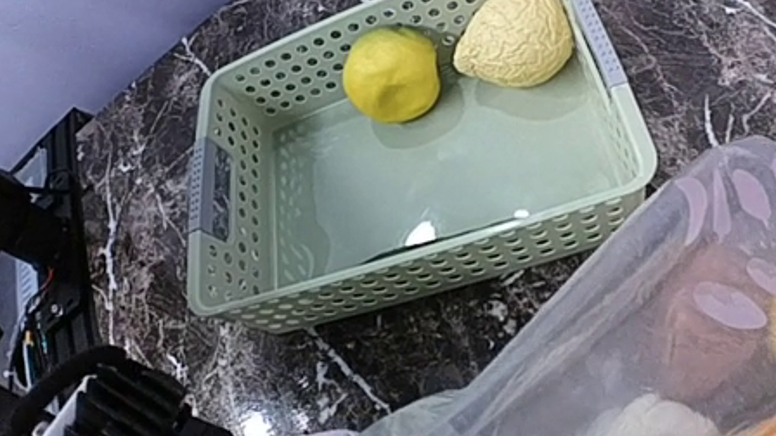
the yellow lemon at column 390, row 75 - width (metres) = 0.067
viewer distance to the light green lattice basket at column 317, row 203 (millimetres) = 461
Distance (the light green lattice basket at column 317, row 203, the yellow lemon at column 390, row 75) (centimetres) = 11.9
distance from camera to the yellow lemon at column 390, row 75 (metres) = 0.407
